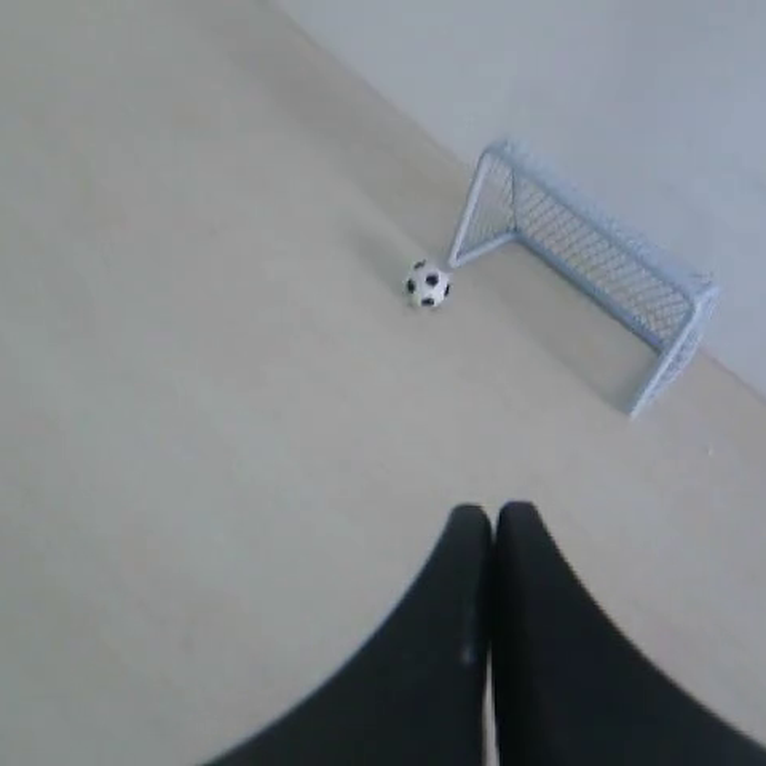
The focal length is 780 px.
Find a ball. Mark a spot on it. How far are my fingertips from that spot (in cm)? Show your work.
Where the fingertips would meet: pixel (498, 559), depth ≈ 12.0 cm
Ball: pixel (428, 286), depth ≈ 62.1 cm
Ahead = object depth − fingertip depth = 62.1 − 12.0 = 50.1 cm
Right of the fingertips ≈ -5.8 cm
Down from the fingertips ≈ -8.2 cm
Distance = √(ahead² + right² + down²) = √(50.1² + (-5.8)² + (-8.2)²) = 51.1 cm
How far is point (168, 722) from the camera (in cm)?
38.0
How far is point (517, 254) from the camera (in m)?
0.701
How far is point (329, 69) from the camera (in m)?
0.827
